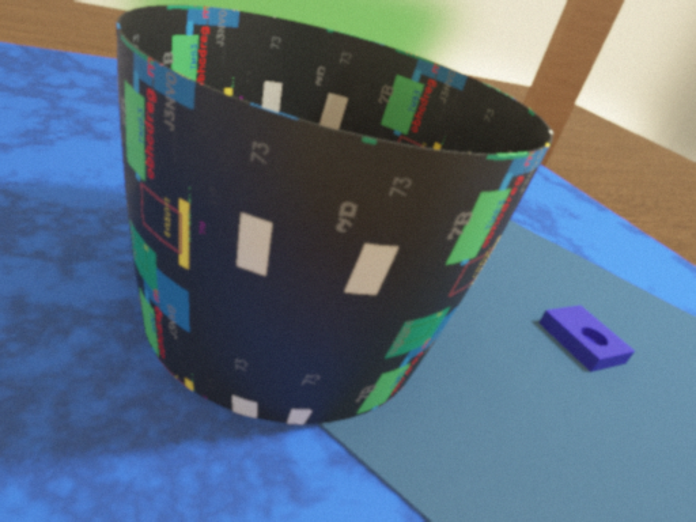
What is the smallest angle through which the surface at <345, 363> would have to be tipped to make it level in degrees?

83°

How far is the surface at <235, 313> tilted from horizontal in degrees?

84°

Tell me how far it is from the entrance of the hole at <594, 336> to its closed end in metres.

0.01 m

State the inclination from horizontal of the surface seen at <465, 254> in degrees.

86°

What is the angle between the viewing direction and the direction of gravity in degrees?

59°

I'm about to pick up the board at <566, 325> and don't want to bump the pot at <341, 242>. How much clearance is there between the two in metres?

0.14 m

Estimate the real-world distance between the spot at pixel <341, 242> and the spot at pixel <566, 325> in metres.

0.32 m

